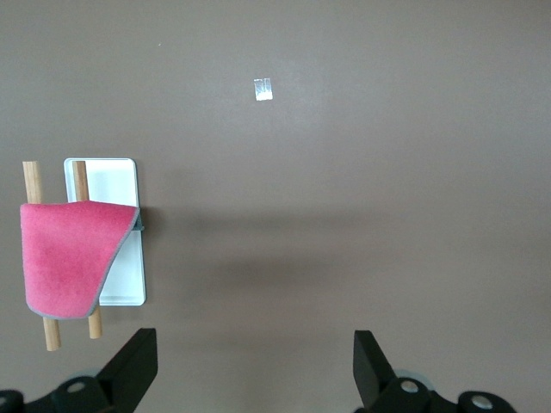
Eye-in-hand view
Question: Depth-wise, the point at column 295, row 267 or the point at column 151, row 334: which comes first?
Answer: The point at column 151, row 334.

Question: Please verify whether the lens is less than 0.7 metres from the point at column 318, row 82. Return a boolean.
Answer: True

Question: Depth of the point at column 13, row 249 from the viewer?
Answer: 0.54 metres.

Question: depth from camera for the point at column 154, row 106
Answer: 0.50 metres.

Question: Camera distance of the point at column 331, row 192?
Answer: 0.53 metres.

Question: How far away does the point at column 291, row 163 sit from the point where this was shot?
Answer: 0.52 metres.

